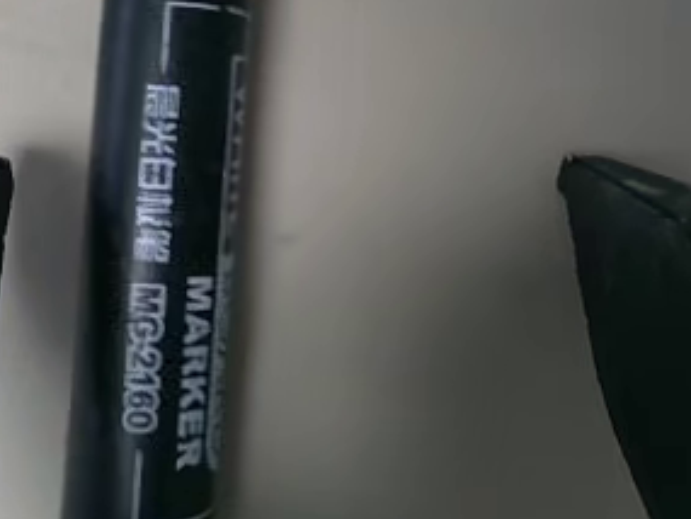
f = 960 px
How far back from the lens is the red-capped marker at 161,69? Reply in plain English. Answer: In this image, the depth of the red-capped marker at 161,69 is roughly 10.7 cm.
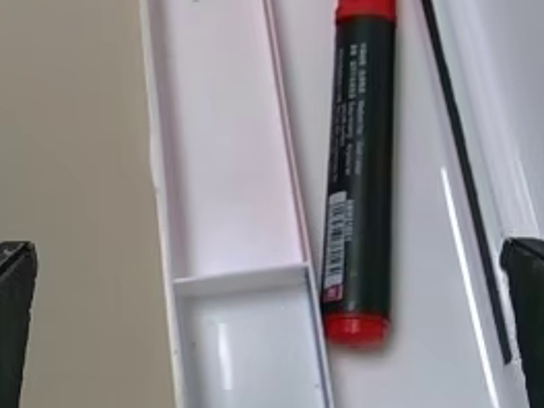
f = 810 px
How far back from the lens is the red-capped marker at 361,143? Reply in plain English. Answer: In this image, the depth of the red-capped marker at 361,143 is roughly 22.5 cm.
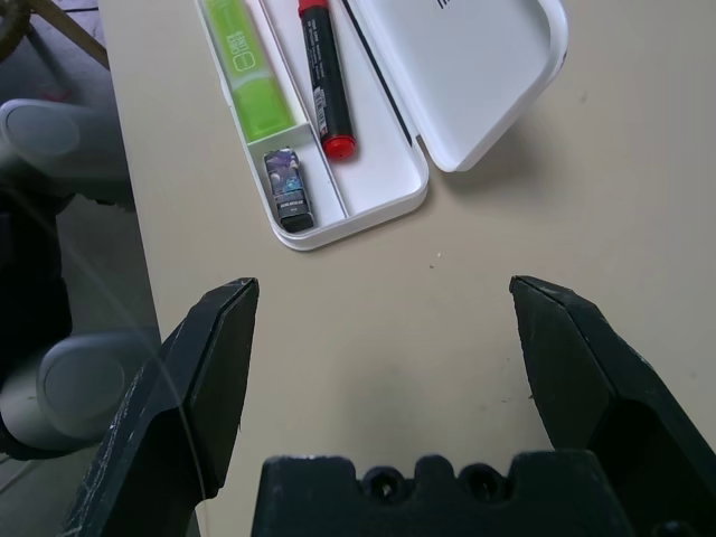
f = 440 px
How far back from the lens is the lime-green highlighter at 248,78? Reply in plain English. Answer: In this image, the depth of the lime-green highlighter at 248,78 is roughly 24.8 cm.
